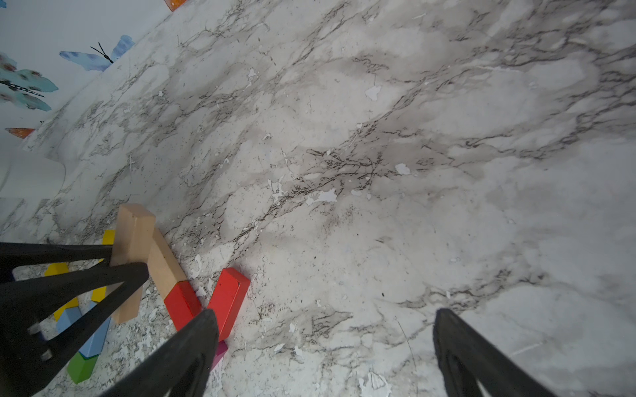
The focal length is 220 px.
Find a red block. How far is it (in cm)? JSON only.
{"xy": [233, 283], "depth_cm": 22.6}
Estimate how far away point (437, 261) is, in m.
0.177
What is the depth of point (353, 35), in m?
0.243
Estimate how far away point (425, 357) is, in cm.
16.9
